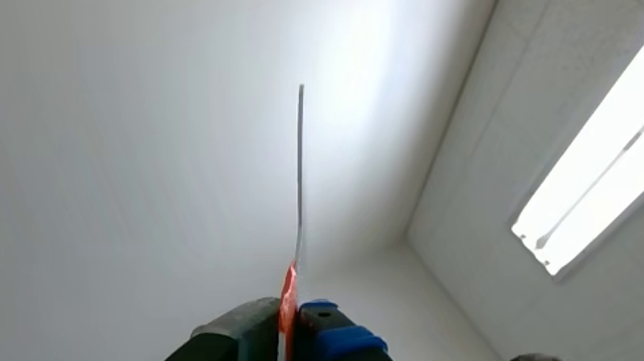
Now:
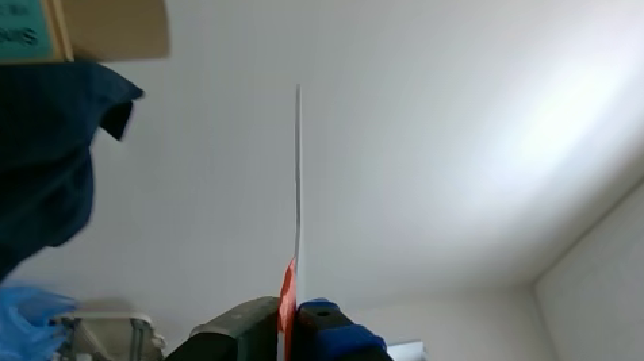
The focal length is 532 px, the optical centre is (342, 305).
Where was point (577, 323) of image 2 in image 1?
[452, 257]
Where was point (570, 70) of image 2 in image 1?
[335, 24]
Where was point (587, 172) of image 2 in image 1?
[400, 115]
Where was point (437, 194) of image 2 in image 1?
[268, 182]
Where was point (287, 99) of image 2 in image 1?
[64, 137]
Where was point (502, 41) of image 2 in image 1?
[255, 14]
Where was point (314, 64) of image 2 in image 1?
[74, 93]
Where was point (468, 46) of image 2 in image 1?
[225, 29]
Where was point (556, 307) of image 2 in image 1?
[430, 249]
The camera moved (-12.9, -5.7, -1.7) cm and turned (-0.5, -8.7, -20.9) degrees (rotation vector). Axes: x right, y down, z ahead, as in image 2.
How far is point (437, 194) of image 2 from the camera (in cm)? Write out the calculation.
Same point in image 1: (268, 182)
Lens distortion: small
Corrected for the turn = (268, 182) rotated by (0.5, 8.7, 20.9) degrees = (397, 174)
Shift in x = 397 - 437 = -40 px
Pixels from centre = 397 - 342 = 55 px
Depth = (focal length × move right - pixels from centre × move ahead) / shift = (532 × (-12.9) - 55 × (-1.7)) / (-40) = (-6862.8 - (-93.5)) / (-40) = -6769.3 / (-40) = 169.2 cm
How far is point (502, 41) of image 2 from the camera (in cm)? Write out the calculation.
Same point in image 1: (255, 14)
Lens distortion: small
Corrected for the turn = (255, 14) rotated by (0.5, 8.7, 20.9) degrees = (445, 10)
Shift in x = 445 - 502 = -57 px
Pixels from centre = 445 - 342 = 103 px
Depth = (focal length × move right - pixels from centre × move ahead) / shift = (532 × (-12.9) - 103 × (-1.7)) / (-57) = (-6862.8 - (-175.1)) / (-57) = -6687.7 / (-57) = 117.3 cm
